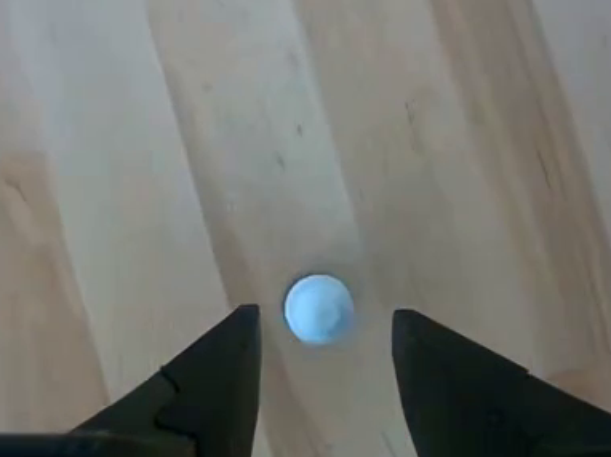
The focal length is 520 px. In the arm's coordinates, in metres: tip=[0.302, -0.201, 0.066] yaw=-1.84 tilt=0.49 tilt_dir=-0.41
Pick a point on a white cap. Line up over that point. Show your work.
White cap: at (317, 302)
Going straight down, the gripper lands at: (315, 325)
Offset right in the image ≈ 0.001 m
Offset up in the image ≈ 0.005 m
Image right, in the arm's axes = (cos(yaw), sin(yaw)) = (cos(-1.84), sin(-1.84)) = (-0.266, -0.964)
Image up, in the arm's axes = (-sin(yaw), cos(yaw)) = (0.964, -0.266)
Move = offset right × image right + offset up × image up = 0.001 × (-0.266, -0.964) + 0.005 × (0.964, -0.266) = (0.005, -0.002) m
New position = tip + move = (0.302, -0.201) + (0.005, -0.002) = (0.307, -0.203) m
Distance to move = √(0.005² + (-0.002)²) = 0.005 m
Lined up before the move (within 0.02 m)? 0.005 < 0.02, so yes
